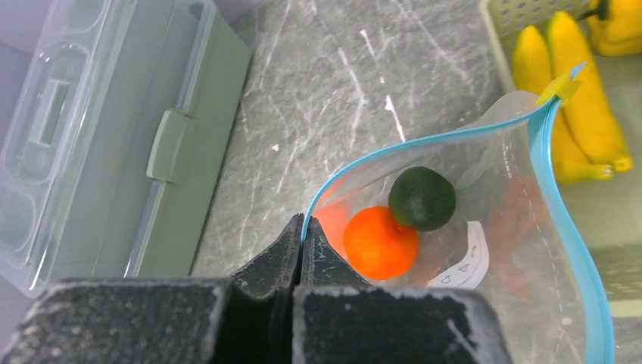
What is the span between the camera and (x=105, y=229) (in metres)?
0.398

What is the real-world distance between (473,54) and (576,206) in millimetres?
201

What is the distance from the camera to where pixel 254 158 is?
19.99 inches

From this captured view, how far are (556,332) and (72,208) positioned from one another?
519mm

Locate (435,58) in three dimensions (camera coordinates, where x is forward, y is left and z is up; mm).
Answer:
(406, -144, 157)

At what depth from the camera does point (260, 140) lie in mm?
509

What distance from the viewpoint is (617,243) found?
29.6 cm

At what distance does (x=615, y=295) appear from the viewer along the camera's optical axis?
24.6cm

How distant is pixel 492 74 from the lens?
37.2cm

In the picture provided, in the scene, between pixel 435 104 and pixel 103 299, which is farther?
pixel 435 104

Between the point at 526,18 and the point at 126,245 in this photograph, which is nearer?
the point at 526,18

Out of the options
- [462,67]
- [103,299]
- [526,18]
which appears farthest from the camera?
[462,67]

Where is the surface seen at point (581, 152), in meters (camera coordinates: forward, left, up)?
(0.290, -0.234, 0.028)

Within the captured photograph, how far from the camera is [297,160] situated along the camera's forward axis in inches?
18.56

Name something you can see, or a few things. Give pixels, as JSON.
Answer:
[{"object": "zip-top bag", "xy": [523, 227]}, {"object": "zipper", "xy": [560, 205]}]

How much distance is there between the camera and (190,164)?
458mm

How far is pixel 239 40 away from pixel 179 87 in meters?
0.135

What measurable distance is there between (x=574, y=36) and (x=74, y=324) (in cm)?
40.1
